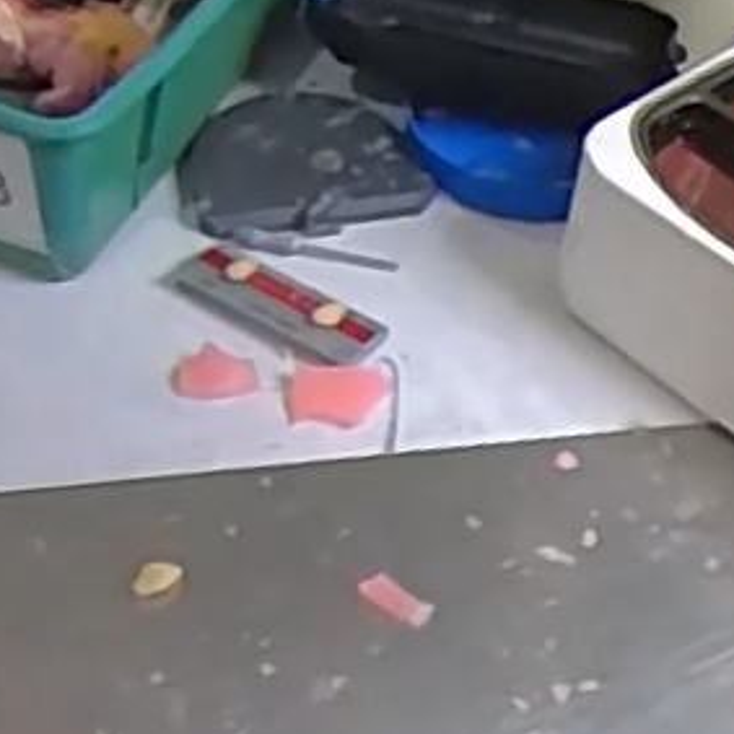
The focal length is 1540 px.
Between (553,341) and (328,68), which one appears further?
(328,68)

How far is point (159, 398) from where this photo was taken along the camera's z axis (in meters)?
0.416

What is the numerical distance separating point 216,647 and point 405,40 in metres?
0.234

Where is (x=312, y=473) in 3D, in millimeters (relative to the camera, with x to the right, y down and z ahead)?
(-14, 28, 400)

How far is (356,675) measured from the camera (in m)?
0.357

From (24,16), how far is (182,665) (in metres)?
0.223

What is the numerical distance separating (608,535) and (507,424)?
0.044 meters

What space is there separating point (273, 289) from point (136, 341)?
4.2 cm

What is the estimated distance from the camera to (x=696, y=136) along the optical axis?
443 mm

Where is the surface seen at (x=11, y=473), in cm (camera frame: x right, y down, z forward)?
(-9.2, 2.8, 39.8)

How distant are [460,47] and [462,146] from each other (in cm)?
3.9

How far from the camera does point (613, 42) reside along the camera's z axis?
0.509m

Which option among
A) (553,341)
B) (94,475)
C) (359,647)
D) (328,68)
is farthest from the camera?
(328,68)

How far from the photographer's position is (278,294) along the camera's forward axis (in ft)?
1.427

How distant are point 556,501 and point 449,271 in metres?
0.094

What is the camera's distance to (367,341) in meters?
0.431

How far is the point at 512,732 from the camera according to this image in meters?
0.350

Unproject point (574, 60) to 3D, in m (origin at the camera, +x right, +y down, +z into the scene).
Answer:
(0.069, -0.101, 0.509)

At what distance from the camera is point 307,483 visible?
0.397 meters

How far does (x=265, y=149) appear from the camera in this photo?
0.481m

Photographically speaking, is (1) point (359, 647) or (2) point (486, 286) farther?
(2) point (486, 286)

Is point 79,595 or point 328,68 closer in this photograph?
point 79,595

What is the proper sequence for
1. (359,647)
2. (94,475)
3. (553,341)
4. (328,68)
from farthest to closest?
(328,68) > (553,341) > (94,475) > (359,647)
